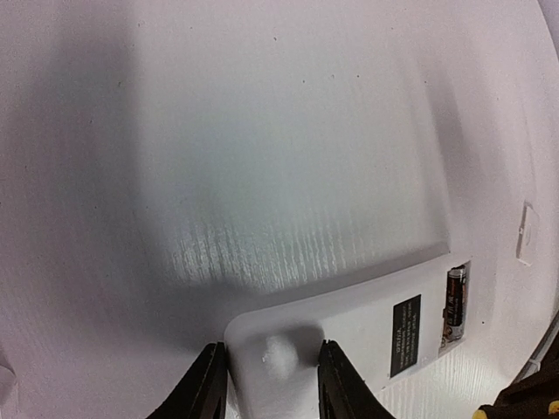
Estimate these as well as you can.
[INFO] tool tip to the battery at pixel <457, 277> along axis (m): 0.040
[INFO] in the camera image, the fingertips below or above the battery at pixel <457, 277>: below
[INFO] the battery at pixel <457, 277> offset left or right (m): 0.096 right
